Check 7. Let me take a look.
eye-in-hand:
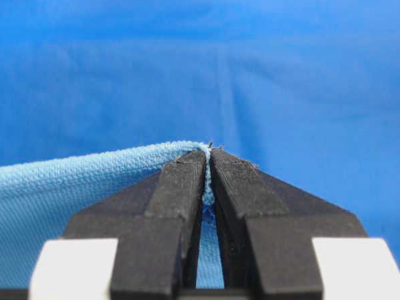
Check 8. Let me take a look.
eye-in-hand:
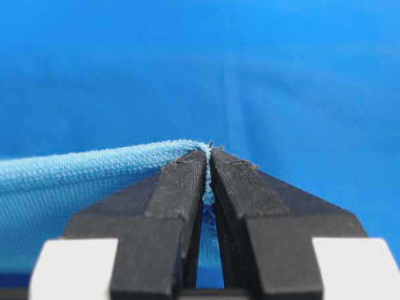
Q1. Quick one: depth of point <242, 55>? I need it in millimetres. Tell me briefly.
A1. 310 millimeters from the camera.

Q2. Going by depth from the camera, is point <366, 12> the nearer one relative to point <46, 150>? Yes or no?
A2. No.

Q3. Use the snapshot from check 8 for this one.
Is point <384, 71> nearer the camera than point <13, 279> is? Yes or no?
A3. No.

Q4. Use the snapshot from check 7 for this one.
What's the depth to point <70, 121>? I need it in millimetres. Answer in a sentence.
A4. It's about 347 millimeters away.

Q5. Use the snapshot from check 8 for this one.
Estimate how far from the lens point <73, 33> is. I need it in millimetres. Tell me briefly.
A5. 313 millimeters or so.

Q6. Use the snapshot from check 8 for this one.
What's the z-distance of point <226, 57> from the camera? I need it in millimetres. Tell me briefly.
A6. Looks like 309 millimeters.

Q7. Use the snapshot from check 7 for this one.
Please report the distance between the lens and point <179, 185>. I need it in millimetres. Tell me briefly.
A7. Approximately 104 millimeters.

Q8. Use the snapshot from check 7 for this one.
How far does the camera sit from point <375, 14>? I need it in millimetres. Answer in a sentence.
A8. The camera is 418 millimeters from point <375, 14>.

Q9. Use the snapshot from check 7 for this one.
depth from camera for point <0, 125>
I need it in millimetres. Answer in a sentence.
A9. Its depth is about 343 millimeters.

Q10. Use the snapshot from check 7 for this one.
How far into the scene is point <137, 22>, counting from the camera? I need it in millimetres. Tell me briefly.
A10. Looks like 401 millimeters.

